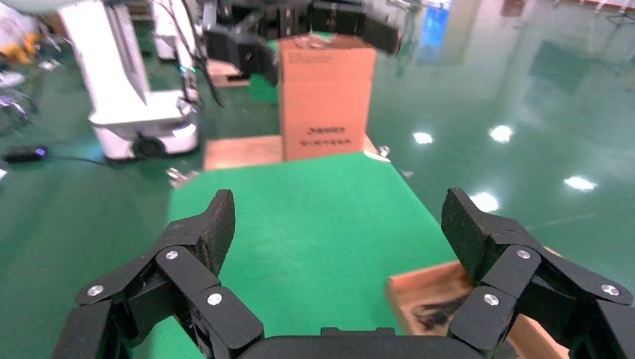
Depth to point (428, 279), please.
I'd say 59.1 centimetres.

